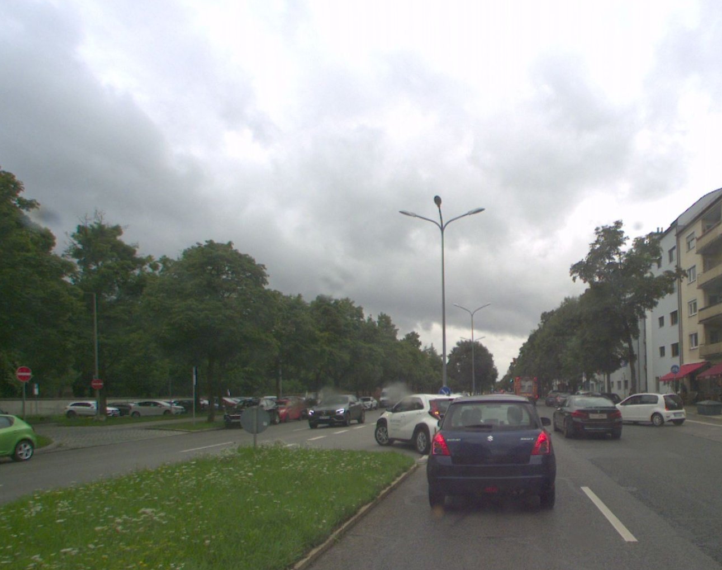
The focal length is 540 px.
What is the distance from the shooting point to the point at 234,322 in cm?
3452

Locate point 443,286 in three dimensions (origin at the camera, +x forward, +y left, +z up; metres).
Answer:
(26.92, -4.19, -0.02)

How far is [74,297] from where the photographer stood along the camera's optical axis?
22436mm

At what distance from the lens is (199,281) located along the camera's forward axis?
114 ft

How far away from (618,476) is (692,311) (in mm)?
38897

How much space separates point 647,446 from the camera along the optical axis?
13146mm

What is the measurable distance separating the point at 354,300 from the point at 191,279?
1033 inches

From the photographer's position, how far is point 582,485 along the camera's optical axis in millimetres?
7653

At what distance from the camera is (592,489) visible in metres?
7.37

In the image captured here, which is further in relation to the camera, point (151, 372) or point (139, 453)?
point (151, 372)

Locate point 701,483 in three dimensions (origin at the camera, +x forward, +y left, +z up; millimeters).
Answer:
(7444, -5489, -3079)

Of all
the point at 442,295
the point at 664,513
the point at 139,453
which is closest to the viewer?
the point at 664,513

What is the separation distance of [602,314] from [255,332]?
20.7 m

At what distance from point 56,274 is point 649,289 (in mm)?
28342

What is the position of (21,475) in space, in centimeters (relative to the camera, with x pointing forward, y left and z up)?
(1393, 740, -435)

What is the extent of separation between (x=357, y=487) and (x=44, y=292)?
17136 mm

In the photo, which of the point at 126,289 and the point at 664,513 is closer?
the point at 664,513

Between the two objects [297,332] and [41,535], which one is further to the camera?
[297,332]

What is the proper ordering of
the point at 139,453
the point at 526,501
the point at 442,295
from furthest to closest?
the point at 442,295, the point at 139,453, the point at 526,501

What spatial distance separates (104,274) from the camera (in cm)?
4134

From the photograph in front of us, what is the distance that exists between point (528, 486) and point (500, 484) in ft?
1.16

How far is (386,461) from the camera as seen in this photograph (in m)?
9.53

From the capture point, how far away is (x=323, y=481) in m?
7.49
